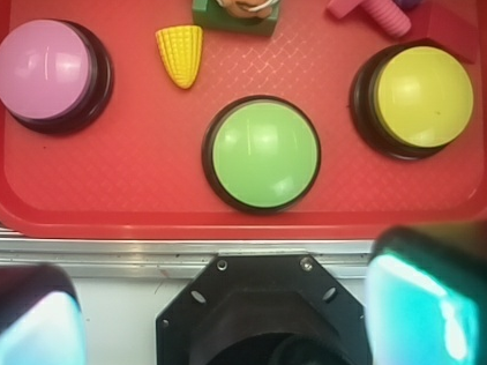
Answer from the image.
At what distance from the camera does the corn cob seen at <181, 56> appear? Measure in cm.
It's 26.5 cm away.

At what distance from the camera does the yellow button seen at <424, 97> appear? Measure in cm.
It's 25.4 cm away.

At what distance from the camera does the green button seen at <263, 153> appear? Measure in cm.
It's 25.4 cm away.

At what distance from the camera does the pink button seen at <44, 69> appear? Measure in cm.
It's 25.2 cm away.

